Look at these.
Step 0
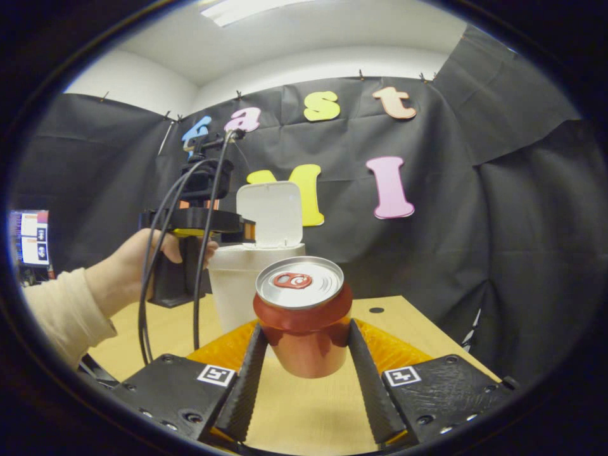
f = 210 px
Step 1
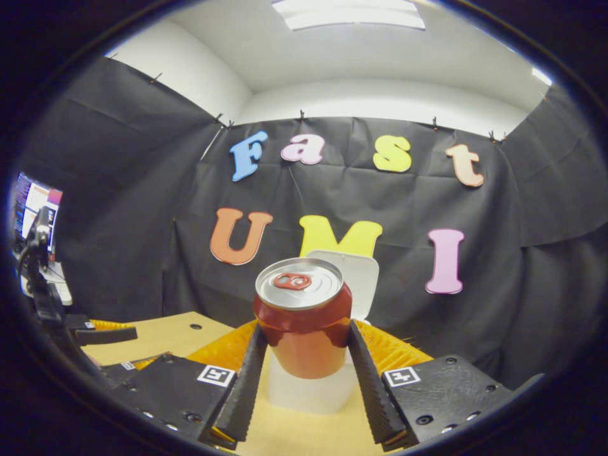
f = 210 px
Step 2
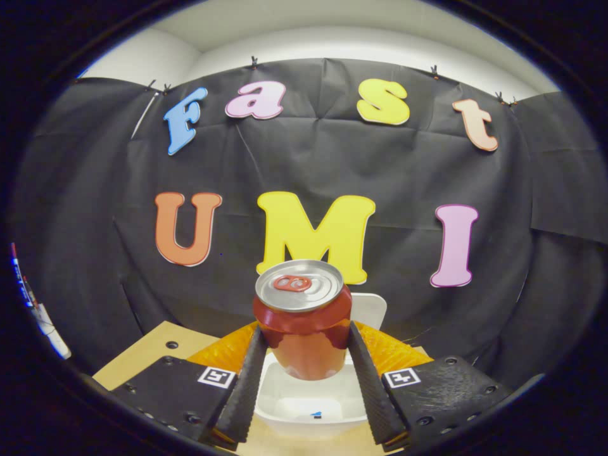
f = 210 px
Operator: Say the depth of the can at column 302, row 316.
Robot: about 0.099m
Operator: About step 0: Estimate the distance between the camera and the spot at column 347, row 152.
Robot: about 0.823m
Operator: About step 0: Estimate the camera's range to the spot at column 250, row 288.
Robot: about 0.361m
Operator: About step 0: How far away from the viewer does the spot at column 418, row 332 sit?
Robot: about 0.401m
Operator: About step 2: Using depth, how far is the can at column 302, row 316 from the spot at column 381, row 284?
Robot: about 0.538m
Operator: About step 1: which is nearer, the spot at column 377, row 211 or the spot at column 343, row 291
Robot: the spot at column 343, row 291
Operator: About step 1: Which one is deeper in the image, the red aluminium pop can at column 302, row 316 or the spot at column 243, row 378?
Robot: the red aluminium pop can at column 302, row 316
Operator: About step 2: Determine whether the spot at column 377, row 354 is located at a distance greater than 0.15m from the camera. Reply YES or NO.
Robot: NO
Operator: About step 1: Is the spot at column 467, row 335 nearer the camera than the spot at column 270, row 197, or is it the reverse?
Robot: the spot at column 467, row 335
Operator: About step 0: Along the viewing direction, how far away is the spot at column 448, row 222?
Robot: about 0.658m
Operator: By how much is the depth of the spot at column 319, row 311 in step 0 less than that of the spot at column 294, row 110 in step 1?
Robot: 1.417m
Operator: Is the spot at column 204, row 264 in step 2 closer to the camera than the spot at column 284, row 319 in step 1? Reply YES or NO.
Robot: NO
